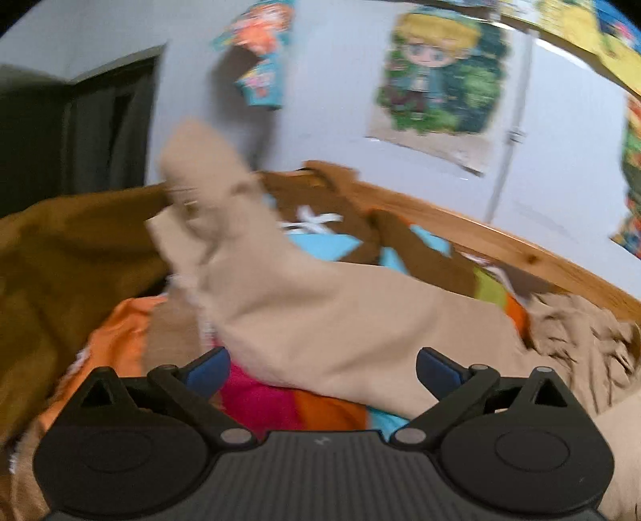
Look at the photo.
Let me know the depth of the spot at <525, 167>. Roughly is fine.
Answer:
48 centimetres
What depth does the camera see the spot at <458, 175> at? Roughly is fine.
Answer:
53 centimetres
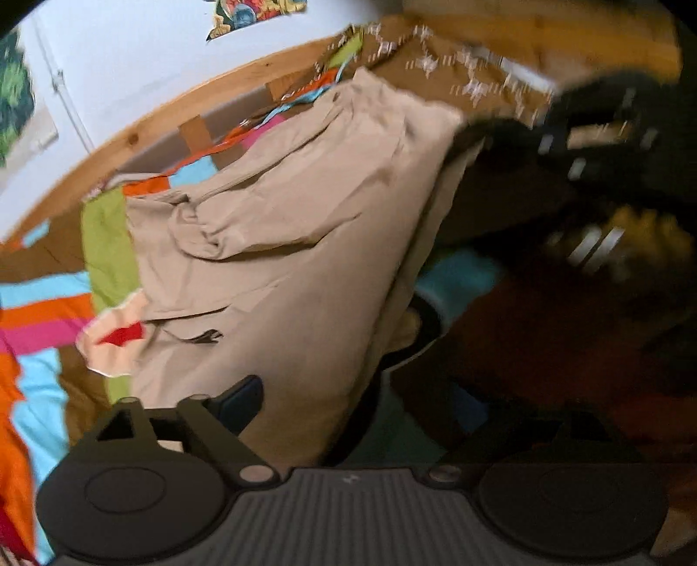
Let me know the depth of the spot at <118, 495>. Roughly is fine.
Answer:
4 centimetres
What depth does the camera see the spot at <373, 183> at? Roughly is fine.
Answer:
33 centimetres
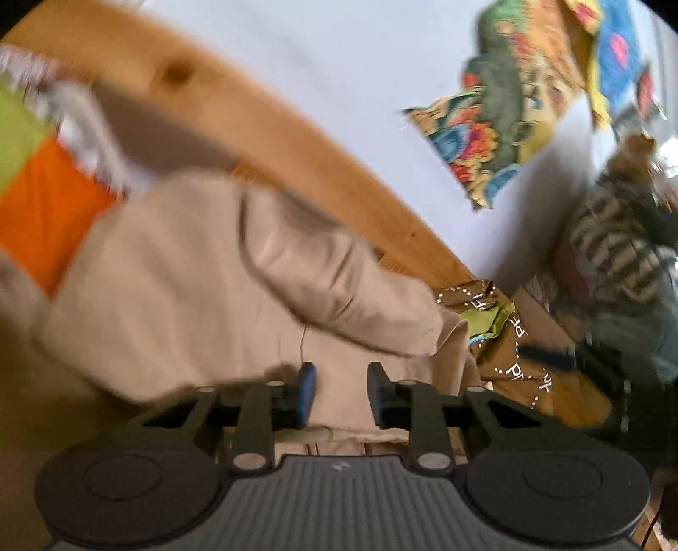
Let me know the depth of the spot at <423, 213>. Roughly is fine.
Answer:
42 centimetres
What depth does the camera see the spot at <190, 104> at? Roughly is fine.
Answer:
18 centimetres
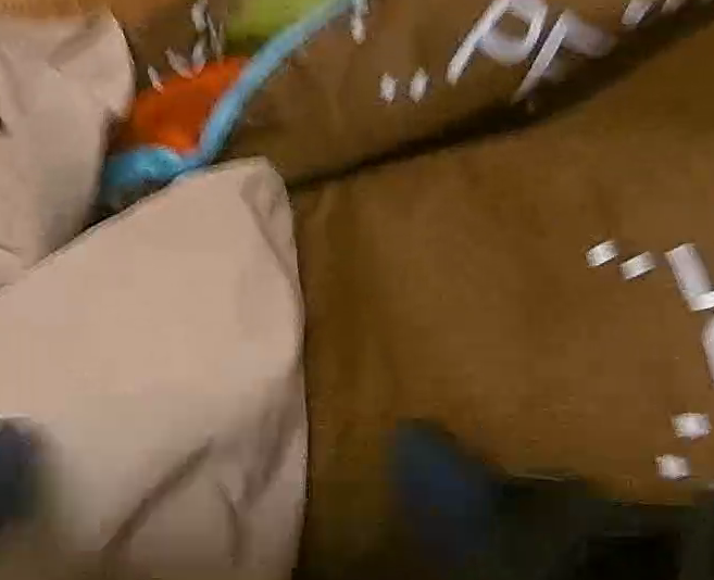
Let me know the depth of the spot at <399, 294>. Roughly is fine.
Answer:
19 centimetres
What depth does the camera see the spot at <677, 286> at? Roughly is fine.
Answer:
15 centimetres
